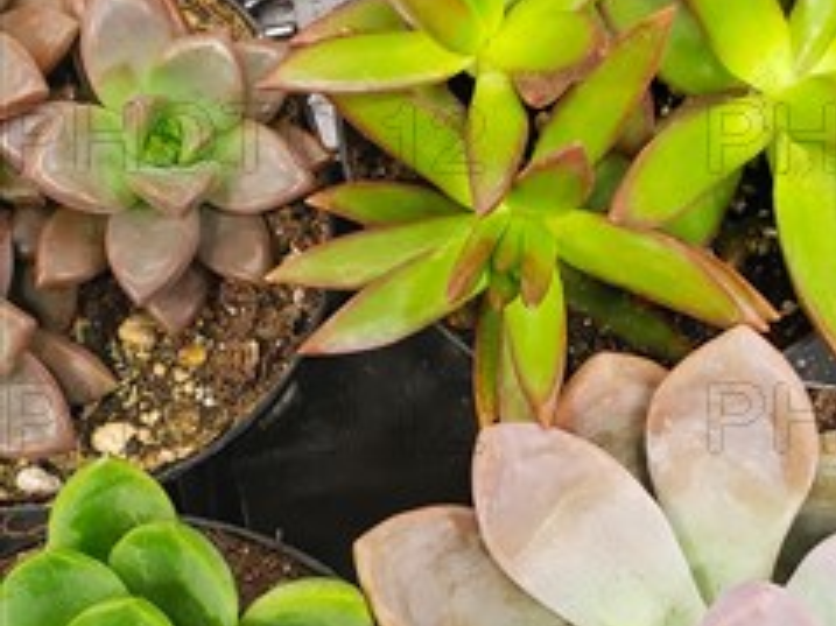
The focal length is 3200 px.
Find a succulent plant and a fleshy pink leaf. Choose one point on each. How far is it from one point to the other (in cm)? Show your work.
Succulent plant: at (505, 229), depth ~ 53.3 cm
Fleshy pink leaf: at (732, 456), depth ~ 49.8 cm
Gap across the image ~ 5.2 cm
Depth gap = 53.3 - 49.8 = 3.5 cm
Straight-line distance = sqrt(gap across the image**2 + depth gap**2) = sqrt(5.2**2 + 3.5**2) = 6.3 cm
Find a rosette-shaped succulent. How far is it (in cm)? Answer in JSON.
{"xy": [162, 155], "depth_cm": 54.6}
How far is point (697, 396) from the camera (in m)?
0.50
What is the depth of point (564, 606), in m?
0.50
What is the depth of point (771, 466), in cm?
49.6
